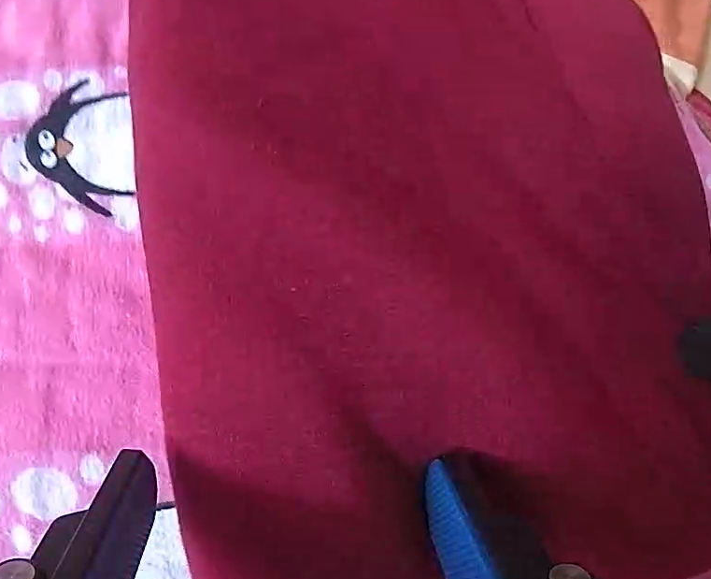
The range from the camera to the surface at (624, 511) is 5 inches.
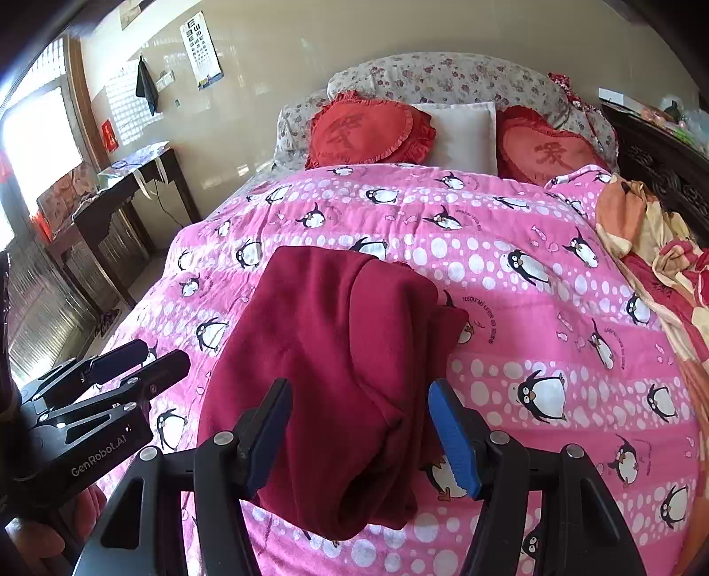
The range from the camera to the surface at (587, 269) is 10 inches.
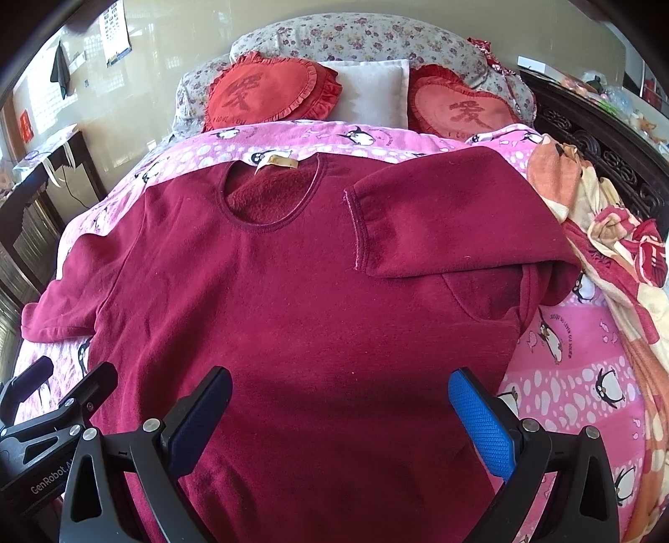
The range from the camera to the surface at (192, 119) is 25 inches.
